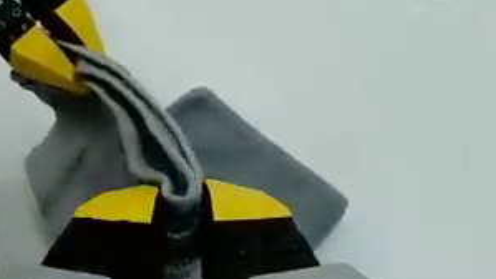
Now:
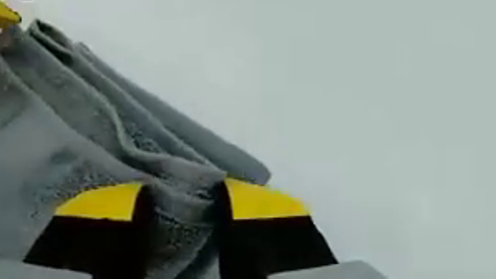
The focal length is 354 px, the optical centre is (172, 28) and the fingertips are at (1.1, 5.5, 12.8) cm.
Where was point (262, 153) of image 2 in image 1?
[340, 189]
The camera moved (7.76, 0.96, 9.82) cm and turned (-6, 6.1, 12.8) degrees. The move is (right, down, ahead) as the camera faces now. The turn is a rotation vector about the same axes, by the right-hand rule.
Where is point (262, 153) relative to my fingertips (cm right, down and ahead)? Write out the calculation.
In image 1: (340, 189)
Lens distortion: too large to triangulate
Estimated depth ≈ 16.4 cm
Right of the camera ≈ 4.5 cm
Down from the camera ≈ 6.2 cm
Offset = (right, down, depth) - fingertips = (4.5, 6.2, 16.4) - (1.1, 5.5, 12.8) = (3.4, 0.7, 3.6) cm
Between the fingers? no
